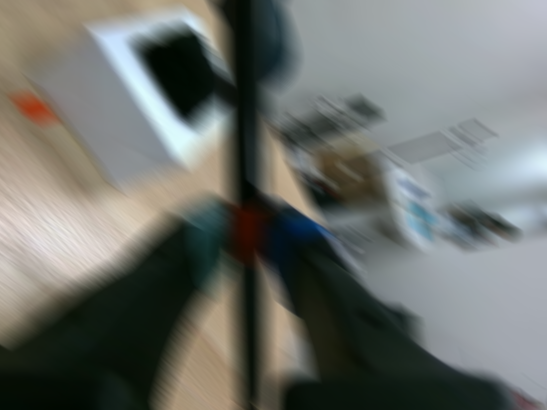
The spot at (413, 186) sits 2.41 metres from the camera.
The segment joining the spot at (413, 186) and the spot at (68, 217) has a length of 2.44 metres.
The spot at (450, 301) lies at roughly 2.23 metres from the camera.
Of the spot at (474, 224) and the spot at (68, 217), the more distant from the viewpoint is the spot at (474, 224).
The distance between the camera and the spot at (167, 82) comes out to 0.27 metres.
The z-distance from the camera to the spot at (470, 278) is 2.21 metres.
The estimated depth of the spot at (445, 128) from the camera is 2.39 metres.
